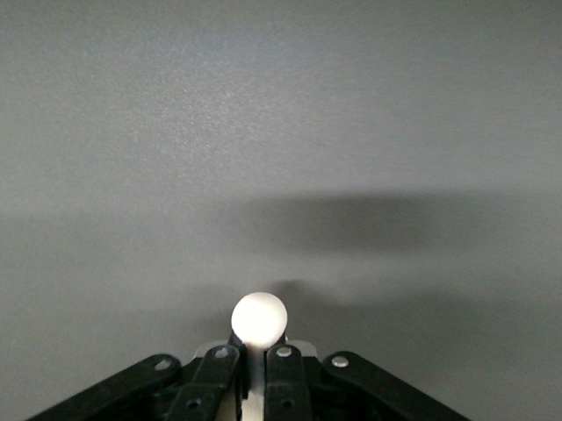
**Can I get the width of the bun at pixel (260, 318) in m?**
0.023 meters

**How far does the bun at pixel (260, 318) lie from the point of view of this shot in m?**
0.133 meters

